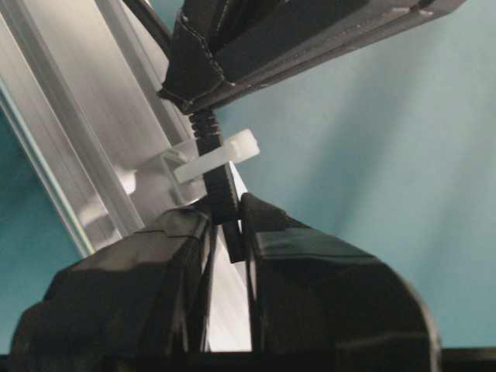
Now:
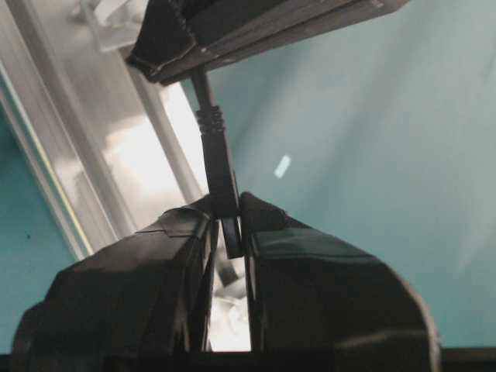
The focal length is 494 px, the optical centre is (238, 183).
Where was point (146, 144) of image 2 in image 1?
[235, 294]
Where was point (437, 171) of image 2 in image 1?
out of view
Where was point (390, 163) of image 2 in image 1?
[489, 251]
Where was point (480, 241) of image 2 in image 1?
out of view
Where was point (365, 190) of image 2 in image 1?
[465, 285]
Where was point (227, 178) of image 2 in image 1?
moved
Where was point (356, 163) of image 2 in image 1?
[452, 257]
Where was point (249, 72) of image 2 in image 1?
[331, 178]
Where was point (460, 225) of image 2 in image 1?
out of view
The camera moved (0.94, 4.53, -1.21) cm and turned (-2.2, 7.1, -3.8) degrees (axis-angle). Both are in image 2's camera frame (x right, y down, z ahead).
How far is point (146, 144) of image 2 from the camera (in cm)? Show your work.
In image 1: (235, 294)
Lens distortion: small
Corrected for the turn = (235, 294) rotated by (2.2, -7.1, 3.8) degrees = (167, 273)
Parallax in y = 273 - 144 = 129 px
Pixels from centre = 273 - 183 = 90 px
Depth = (focal length × move down - pixels from centre × move ahead) / parallax = (494 × 4.53 - 90 × (-1.21)) / 129 = (2237.82 - (-108.9)) / 129 = 2346.72 / 129 = 18.2 cm
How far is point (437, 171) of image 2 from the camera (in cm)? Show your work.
In image 1: out of view, so can't triangulate
Depth ≈ 31.5 cm
